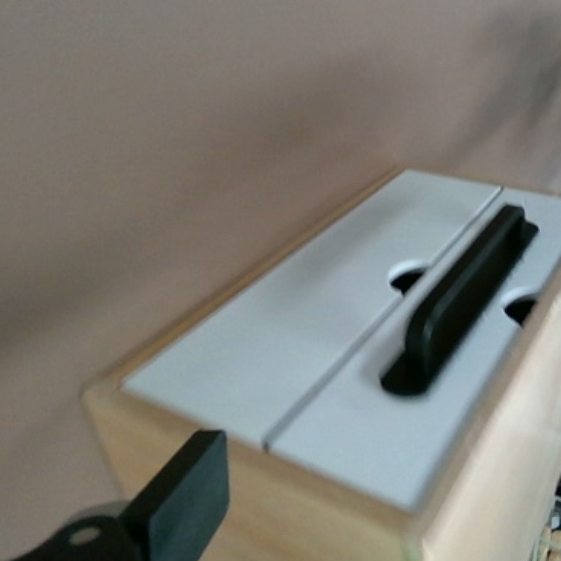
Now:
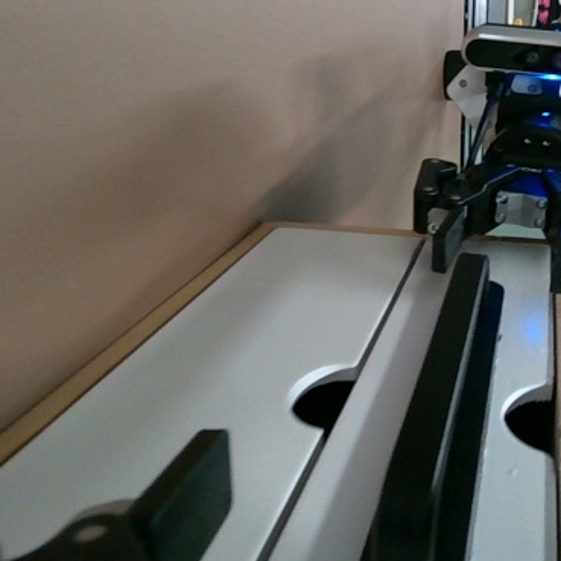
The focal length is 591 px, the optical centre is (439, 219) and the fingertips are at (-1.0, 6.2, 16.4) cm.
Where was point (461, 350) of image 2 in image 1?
[476, 254]
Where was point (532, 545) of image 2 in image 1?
[490, 361]
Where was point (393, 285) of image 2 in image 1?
[469, 217]
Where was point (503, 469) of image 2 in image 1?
[492, 327]
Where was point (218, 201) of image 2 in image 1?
[360, 143]
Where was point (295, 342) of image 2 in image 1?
[399, 244]
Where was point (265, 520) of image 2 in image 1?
[361, 325]
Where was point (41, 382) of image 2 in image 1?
[262, 245]
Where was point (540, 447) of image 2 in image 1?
[517, 321]
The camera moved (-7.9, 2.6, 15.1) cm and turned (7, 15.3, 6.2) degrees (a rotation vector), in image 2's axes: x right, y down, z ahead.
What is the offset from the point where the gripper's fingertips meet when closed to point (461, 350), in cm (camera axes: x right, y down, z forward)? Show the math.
Match in image 1: (476, 254)
Lens distortion: small
Without the rotation = (476, 254) rotated by (-7, -15.3, -6.2) degrees = (324, 333)
Parallax in x = 324 - 461 = -137 px
Pixels from centre = 324 - 439 = -115 px
Depth = (focal length · move right - pixels from centre · move ahead) / parallax = (591 · (-7.9) - (-115) · 15.1) / (-137) = (-4668.9 - (-1736.5)) / (-137) = -2932.4 / (-137) = 21.4 cm
Right of the camera = (x - centre x) · depth / focal length = (461 - 439) · 21.4 / 591 = 0.8 cm
Down from the camera = (y - centre y) · depth / focal length = (350 - 219) · 21.4 / 591 = 4.7 cm
From the fingertips = (right, down, depth) - fingertips = (0.8, 4.7, 21.4) - (-1.0, 6.2, 16.4) = (1.8, -1.5, 5.0) cm
Between the fingers? no
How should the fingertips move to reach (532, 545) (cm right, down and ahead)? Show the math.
Match in image 1: (490, 361)
Lens distortion: small
Without the rotation = (490, 361) rotated by (-7, -15.3, -6.2) degrees = (350, 444)
Parallax in x = 350 - 532 = -182 px
Pixels from centre = 350 - 439 = -89 px
Depth = (focal length · move right - pixels from centre · move ahead) / parallax = (591 · (-7.9) - (-89) · 15.1) / (-182) = (-4668.9 - (-1343.9)) / (-182) = -3325 / (-182) = 18.3 cm
Right of the camera = (x - centre x) · depth / focal length = (532 - 439) · 18.3 / 591 = 2.9 cm
Down from the camera = (y - centre y) · depth / focal length = (545 - 219) · 18.3 / 591 = 10.1 cm
From the fingertips = (right, down, depth) - fingertips = (2.9, 10.1, 18.3) - (-1.0, 6.2, 16.4) = (3.9, 3.9, 1.9) cm
Between the fingers? no
